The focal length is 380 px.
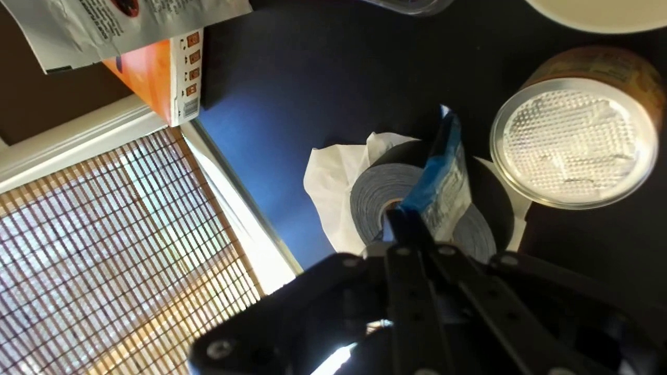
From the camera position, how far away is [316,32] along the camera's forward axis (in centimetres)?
37.6

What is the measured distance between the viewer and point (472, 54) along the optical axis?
0.965 feet

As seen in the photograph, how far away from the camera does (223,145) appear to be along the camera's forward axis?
621 mm

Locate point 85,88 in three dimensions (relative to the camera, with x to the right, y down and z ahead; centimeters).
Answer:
(-63.7, -25.9, 97.3)

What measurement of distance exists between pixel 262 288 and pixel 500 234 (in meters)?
1.103

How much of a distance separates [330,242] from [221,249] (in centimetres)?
74.9

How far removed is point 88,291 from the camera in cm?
97.3

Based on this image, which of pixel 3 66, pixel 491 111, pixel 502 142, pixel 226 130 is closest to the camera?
pixel 502 142

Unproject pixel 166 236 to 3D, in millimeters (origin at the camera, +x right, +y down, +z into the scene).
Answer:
(-484, 132, 1091)

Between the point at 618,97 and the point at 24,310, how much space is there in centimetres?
117.5

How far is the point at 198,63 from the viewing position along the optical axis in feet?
1.640

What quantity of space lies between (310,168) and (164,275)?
0.798 m

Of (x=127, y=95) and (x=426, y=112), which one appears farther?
(x=127, y=95)

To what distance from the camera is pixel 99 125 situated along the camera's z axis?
99.8 centimetres

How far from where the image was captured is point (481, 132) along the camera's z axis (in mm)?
325

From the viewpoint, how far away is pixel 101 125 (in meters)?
1.001

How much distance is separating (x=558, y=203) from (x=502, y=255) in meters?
0.158

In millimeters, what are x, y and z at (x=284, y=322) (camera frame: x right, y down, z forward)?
(-13, 32, 94)

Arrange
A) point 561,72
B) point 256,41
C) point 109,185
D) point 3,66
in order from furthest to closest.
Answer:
1. point 109,185
2. point 3,66
3. point 256,41
4. point 561,72

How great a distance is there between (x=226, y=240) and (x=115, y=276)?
1.038 ft

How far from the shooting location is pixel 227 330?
3.58 inches

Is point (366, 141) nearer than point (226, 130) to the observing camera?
Yes

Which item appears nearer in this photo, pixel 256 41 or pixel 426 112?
pixel 426 112
